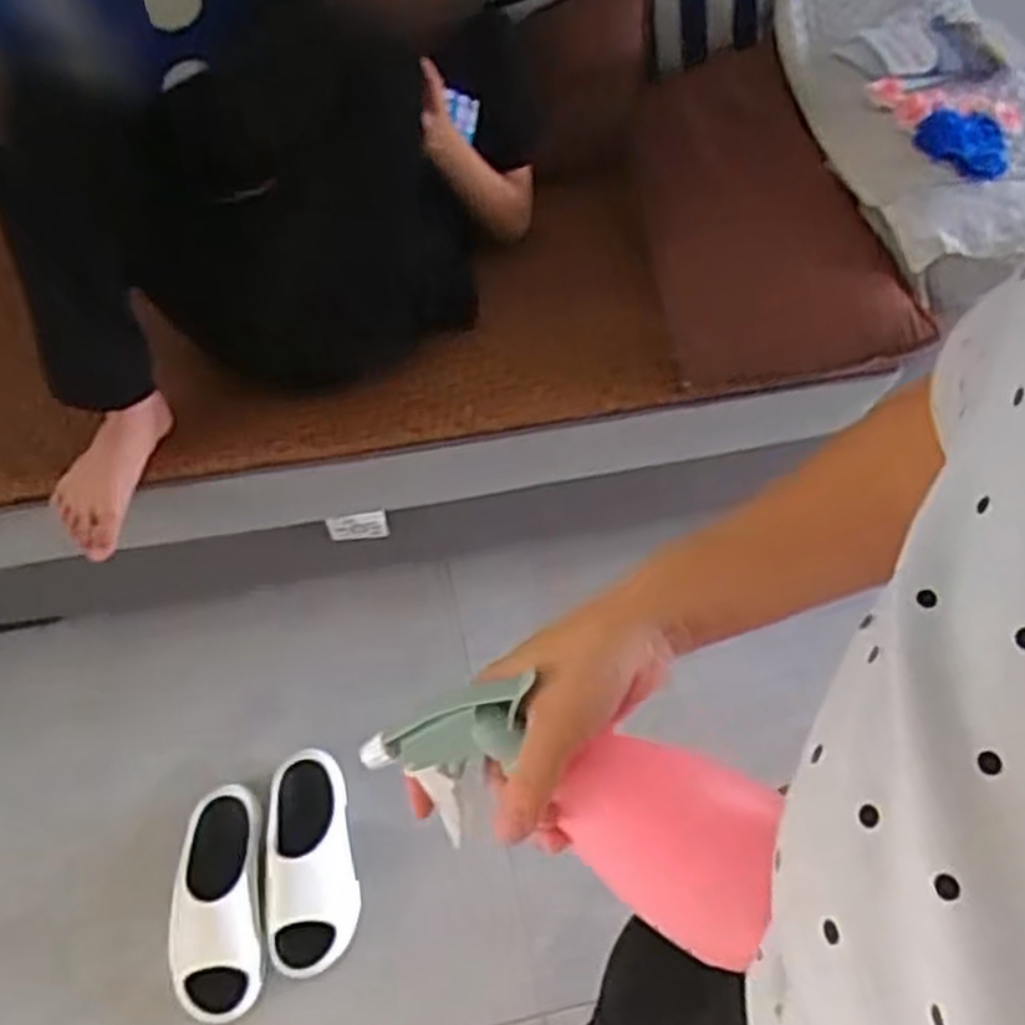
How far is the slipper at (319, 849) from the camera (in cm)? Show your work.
Opposite edges: (313, 748), (312, 977)
True size across the view ≈ 29.4 cm
Apparent size = √((313 - 312)² + (977 - 748)²) = 229 px
Focal length ≈ 940 px
Distance = focal length · true size / apparent size = 940 · 29.4 / 229 = 120.7 cm
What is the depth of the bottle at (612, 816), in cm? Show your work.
Opposite edges: (362, 744), (763, 934)
True size across the view ≈ 20.2 cm
Apparent size = √((763 - 362)² + (934 - 744)²) = 444 px
Distance = focal length · true size / apparent size = 940 · 20.2 / 444 = 42.8 cm
